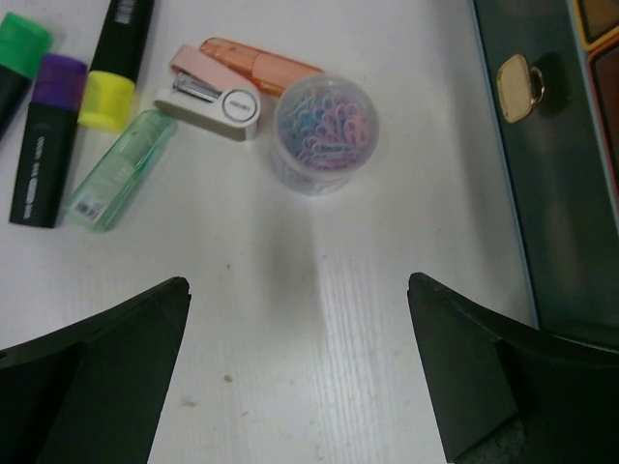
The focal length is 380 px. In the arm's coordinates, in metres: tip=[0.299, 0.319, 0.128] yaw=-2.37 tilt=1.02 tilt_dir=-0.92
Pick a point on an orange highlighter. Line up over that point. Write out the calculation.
Orange highlighter: pixel (272, 72)
Spot straight below the gripper: (276, 285)
Error right in the picture ≈ -0.004 m
Error up in the picture ≈ 0.138 m
Picture right, in the arm's axes = (cos(yaw), sin(yaw)) = (cos(-2.37), sin(-2.37)) = (-0.717, -0.697)
Picture up, in the arm's axes = (-sin(yaw), cos(yaw)) = (0.697, -0.717)
Move = error right * picture right + error up * picture up = -0.004 * (-0.717, -0.697) + 0.138 * (0.697, -0.717) = (0.099, -0.096) m
New position = tip + move = (0.299, 0.319) + (0.099, -0.096) = (0.398, 0.223) m
Distance to move = sqrt(0.099^2 + (-0.096)^2) = 0.138 m
Already lined up (within 0.02 m)? 0.138 >= 0.02, so no
